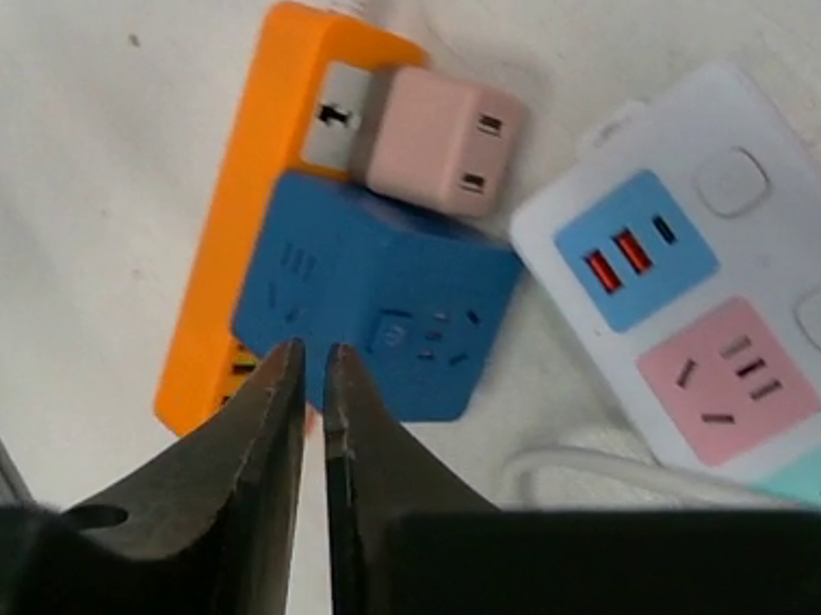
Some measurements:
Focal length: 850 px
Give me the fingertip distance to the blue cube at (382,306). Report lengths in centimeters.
9.0 cm
